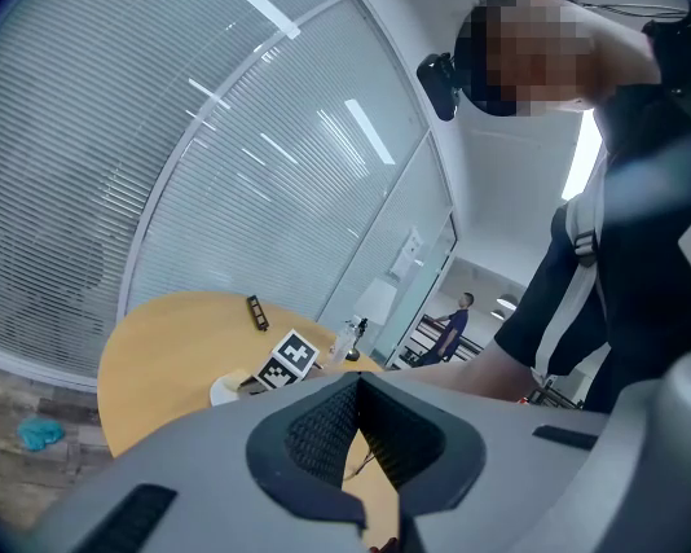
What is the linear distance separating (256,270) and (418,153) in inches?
55.52

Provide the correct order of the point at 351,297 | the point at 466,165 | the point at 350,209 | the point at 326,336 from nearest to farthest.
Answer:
the point at 326,336 → the point at 350,209 → the point at 351,297 → the point at 466,165

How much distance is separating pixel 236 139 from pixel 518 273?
3.472 metres

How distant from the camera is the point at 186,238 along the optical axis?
65.3cm

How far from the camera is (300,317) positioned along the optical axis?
101.9 centimetres

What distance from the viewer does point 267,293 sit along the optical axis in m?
1.004

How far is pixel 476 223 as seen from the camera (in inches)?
109.92

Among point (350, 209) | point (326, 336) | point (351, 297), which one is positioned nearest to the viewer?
point (326, 336)

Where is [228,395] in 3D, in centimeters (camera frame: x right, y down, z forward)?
(-25.7, 25.9, 35.3)

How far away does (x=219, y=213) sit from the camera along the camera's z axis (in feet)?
2.289

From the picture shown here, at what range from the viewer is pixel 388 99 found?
0.927 m

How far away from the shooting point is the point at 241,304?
79.1 cm

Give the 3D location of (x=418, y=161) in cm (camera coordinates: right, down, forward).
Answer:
(56.9, -91.2, 134.2)

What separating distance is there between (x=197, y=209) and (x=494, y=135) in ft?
8.258

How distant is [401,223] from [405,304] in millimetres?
1248

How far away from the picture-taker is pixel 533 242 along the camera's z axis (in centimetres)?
220.6

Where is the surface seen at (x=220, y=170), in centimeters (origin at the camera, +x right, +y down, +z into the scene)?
(-48.4, -40.6, 62.8)

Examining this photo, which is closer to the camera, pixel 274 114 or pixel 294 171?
pixel 274 114

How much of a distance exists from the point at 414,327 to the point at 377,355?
2.571 ft

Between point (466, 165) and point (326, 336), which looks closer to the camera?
point (326, 336)

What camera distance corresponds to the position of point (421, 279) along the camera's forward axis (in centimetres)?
243.6

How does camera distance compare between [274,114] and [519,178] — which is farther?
[519,178]

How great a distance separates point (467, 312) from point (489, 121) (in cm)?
234.2
